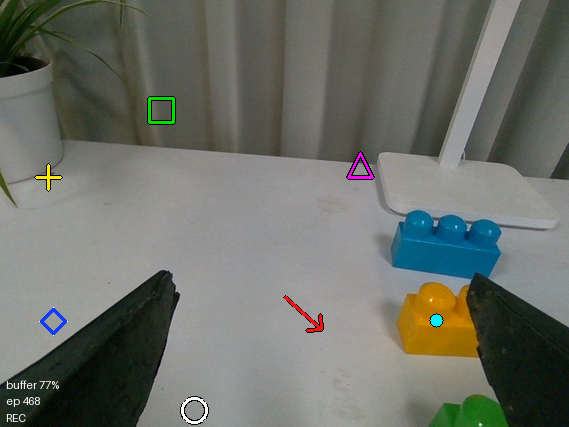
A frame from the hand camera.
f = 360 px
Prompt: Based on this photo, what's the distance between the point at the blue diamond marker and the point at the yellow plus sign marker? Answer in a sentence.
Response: It's about 0.274 metres.

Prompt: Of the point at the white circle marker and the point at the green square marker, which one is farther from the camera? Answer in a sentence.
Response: The point at the green square marker lies farther out.

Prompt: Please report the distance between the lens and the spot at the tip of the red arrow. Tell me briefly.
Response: 0.299 metres or so.

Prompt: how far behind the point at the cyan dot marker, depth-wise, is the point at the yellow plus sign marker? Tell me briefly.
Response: 0.226 metres farther.

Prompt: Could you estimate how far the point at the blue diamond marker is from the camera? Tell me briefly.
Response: Looks like 0.293 metres.

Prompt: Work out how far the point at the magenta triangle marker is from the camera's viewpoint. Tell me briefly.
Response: Looks like 0.582 metres.

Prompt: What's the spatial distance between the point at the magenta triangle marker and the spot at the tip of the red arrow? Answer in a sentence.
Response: That's roughly 0.348 metres.

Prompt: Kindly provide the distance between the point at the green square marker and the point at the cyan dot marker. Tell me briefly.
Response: 0.547 metres or so.

